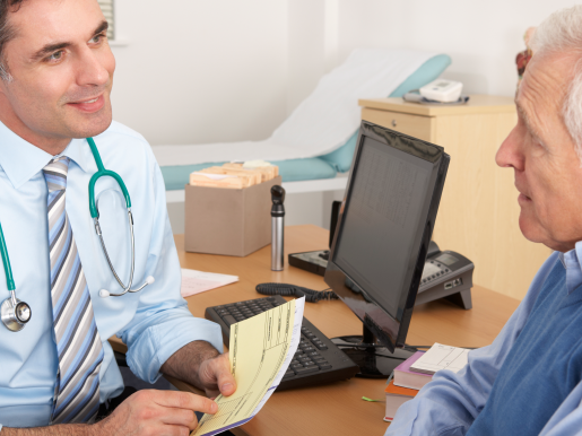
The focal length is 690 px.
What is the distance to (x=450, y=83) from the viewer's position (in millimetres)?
2996

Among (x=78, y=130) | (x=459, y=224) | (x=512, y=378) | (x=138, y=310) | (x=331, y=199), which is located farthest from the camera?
(x=331, y=199)

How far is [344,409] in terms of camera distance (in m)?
1.17

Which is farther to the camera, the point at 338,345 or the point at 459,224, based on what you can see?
the point at 459,224

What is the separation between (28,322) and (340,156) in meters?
2.61

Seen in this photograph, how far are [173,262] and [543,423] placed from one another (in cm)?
98

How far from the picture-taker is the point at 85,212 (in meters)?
1.40

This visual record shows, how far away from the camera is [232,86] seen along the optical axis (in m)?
5.08

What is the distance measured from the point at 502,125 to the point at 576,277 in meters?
2.20

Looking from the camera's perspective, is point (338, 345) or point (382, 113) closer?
point (338, 345)

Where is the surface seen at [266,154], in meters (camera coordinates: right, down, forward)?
(-0.13, -0.34, 3.74)

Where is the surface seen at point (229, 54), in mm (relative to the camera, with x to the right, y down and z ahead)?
(-439, -1183, 5034)

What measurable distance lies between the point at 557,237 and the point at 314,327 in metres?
0.73

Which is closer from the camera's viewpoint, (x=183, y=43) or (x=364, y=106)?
(x=364, y=106)

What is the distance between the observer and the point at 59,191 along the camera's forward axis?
1.29 m

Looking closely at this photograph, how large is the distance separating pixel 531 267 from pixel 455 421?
2153mm

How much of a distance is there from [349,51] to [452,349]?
144 inches

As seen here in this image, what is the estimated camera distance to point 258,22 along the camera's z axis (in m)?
5.07

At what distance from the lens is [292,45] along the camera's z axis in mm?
5152

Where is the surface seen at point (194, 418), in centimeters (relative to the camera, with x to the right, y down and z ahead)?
(-15, 32, 112)

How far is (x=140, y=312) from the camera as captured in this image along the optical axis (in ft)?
4.99

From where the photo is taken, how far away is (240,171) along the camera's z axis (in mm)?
2180

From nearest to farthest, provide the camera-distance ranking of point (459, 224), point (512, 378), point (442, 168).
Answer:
point (512, 378) < point (442, 168) < point (459, 224)
